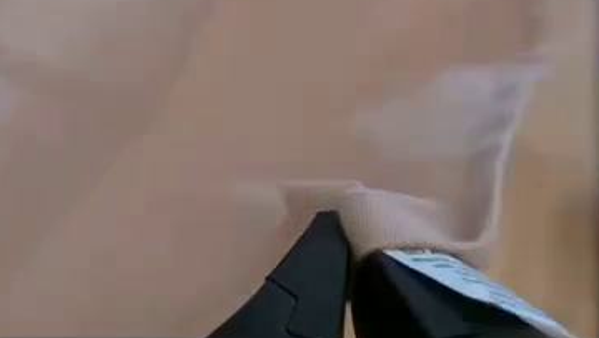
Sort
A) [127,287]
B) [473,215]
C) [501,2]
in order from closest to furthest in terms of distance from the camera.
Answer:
[127,287] → [473,215] → [501,2]

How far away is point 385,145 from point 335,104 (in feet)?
0.16

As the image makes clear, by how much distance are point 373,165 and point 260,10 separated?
0.471 feet

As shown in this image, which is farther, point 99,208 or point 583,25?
point 583,25

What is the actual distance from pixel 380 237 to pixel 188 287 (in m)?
0.25

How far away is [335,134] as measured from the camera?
1.283 feet

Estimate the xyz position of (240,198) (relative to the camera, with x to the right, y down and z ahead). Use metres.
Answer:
(-0.038, 0.019, 0.348)

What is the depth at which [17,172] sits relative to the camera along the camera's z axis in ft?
0.99

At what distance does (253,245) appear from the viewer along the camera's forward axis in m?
0.34

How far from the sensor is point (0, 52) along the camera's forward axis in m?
0.32

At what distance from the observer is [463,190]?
41.6 centimetres

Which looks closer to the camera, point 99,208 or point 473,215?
point 99,208

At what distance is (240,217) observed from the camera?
1.129 feet

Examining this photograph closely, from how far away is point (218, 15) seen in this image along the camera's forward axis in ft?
1.27

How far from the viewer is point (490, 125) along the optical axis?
0.45 metres

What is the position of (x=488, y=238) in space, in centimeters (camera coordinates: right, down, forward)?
(13.8, 5.1, 40.2)

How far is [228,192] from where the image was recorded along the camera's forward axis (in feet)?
1.14

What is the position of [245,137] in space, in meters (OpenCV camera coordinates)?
(-0.037, -0.022, 0.363)

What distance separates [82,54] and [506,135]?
1.095ft

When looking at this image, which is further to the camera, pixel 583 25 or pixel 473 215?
pixel 583 25

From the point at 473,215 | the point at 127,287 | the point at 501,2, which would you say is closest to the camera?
the point at 127,287

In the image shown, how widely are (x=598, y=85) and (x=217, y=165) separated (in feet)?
1.27

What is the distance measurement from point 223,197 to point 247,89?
82mm
